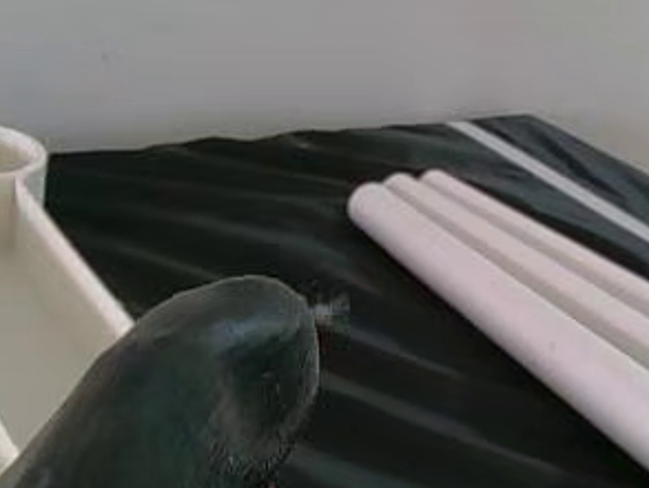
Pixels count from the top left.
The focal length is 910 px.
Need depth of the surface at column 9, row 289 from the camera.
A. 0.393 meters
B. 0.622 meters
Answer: A
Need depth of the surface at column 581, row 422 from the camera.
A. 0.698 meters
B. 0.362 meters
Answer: B
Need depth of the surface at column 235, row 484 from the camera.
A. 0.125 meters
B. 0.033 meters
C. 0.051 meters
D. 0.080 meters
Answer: D
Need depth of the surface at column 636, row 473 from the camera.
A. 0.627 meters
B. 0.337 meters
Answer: B
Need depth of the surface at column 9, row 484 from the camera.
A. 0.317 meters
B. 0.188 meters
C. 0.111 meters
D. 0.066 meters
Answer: D
